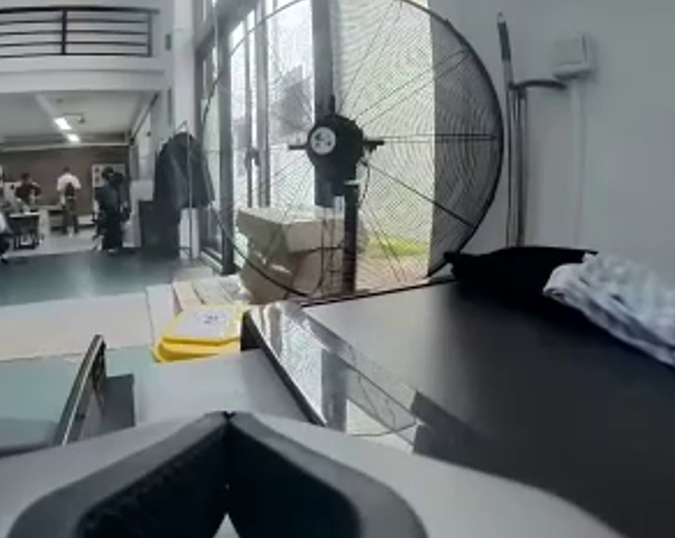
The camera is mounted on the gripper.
The distance between the lens and the spot at pixel (x=241, y=17) is 9.0 feet.
Of the spot at pixel (x=340, y=135) and the spot at pixel (x=26, y=148), the more distant from the viewpoint is the spot at pixel (x=26, y=148).
The estimated depth of the spot at pixel (x=52, y=121) from the camera is 13.1 feet.
